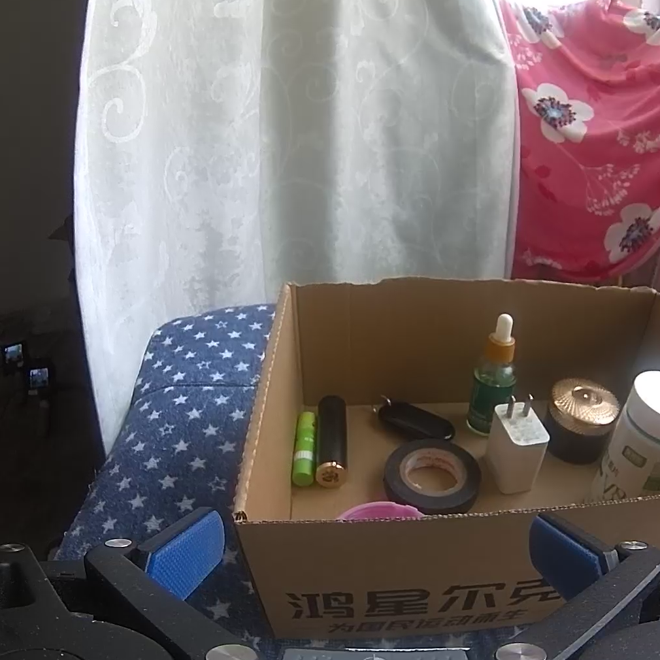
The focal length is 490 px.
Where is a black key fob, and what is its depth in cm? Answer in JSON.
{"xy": [416, 422], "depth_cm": 37.2}
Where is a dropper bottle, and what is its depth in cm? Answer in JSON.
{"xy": [496, 381], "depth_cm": 34.9}
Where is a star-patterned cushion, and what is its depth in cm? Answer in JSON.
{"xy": [180, 414], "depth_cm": 39.0}
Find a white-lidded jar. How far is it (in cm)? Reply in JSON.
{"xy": [657, 437], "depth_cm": 24.1}
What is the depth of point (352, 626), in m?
0.23
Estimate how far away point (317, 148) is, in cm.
82.0
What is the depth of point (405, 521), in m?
0.18
